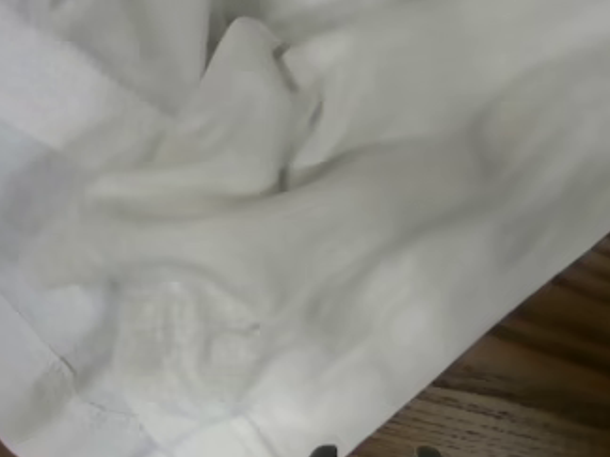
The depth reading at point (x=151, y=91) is 16 centimetres.
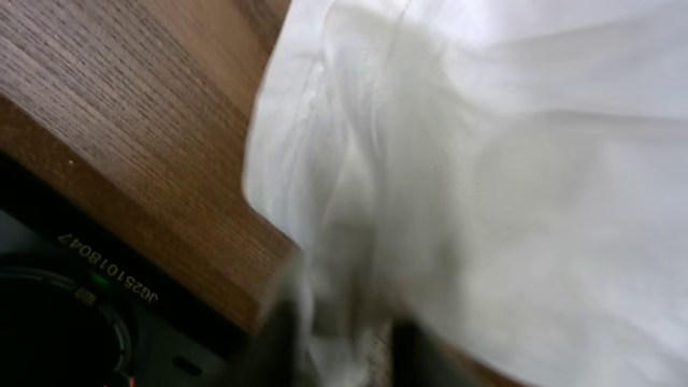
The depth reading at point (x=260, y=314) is 19 centimetres.
